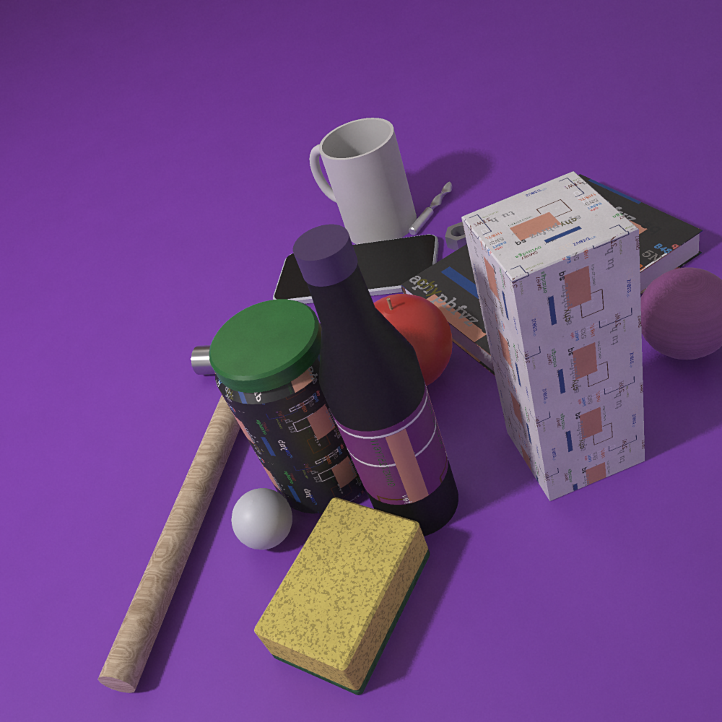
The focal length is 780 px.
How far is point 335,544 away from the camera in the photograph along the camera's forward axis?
499 millimetres

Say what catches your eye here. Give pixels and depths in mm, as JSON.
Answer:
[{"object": "ball", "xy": [683, 313], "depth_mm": 534}]

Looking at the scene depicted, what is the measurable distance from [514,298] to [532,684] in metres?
0.22

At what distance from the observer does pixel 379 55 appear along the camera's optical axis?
111.6 cm

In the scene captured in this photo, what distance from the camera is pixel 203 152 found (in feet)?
3.42

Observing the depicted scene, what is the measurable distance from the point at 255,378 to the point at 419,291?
24.9cm

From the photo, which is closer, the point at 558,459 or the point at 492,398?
the point at 558,459

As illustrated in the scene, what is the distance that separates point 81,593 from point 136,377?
0.23 meters

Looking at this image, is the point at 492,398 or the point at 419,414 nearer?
the point at 419,414

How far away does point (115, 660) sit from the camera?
496 mm

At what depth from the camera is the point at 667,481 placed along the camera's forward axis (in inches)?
20.07

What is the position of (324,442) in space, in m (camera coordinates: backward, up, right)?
(-0.513, -0.054, -0.024)

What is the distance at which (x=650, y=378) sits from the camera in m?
0.57

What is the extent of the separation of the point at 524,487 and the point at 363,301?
0.669 ft

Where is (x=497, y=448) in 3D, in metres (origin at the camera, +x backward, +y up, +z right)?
(-0.566, -0.063, 0.100)

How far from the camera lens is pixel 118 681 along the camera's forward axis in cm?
49.1

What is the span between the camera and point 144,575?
1.769 feet

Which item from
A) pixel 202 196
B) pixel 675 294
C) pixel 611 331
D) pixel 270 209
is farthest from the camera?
pixel 202 196
